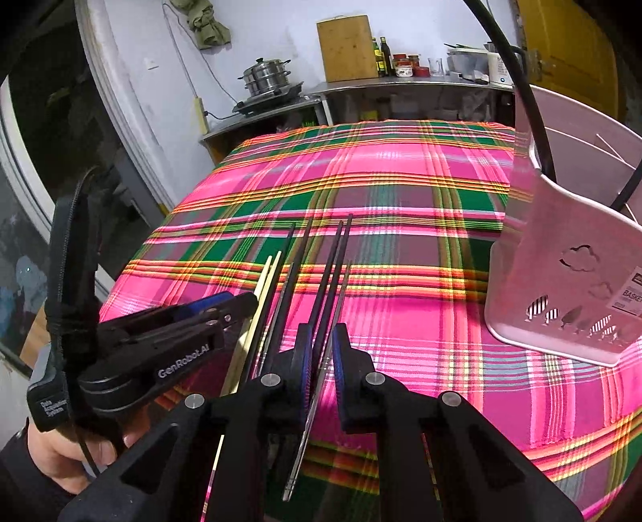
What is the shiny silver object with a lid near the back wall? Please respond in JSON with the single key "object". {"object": "cooking pot"}
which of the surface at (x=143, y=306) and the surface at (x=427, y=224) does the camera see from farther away The surface at (x=143, y=306)
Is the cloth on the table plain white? No, it is not.
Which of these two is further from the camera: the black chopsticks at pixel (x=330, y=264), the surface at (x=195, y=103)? The surface at (x=195, y=103)
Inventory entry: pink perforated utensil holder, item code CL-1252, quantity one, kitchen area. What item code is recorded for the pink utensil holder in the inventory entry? CL-1252
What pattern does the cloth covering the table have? A multicoloured plaid pattern
